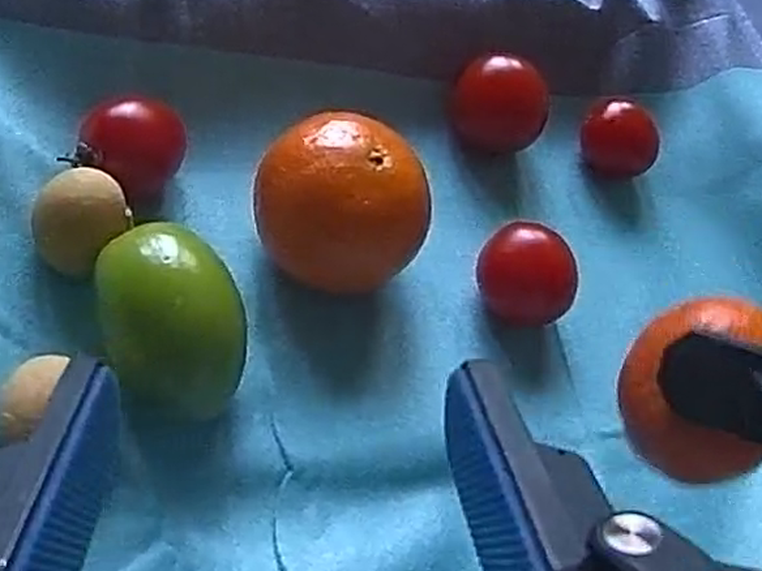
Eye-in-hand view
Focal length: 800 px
To narrow the gap between the green fruit @ x=172, y=317 and the orange @ x=339, y=181 by nudging only the orange @ x=339, y=181, which side of the orange @ x=339, y=181 do you touch, right or left, in the camera's view?
Answer: right
The arm sets a ruler down so it separates the green fruit @ x=172, y=317 from the orange @ x=339, y=181. Which side of the ruler is the orange @ x=339, y=181 on in the image, left or right?
Answer: right
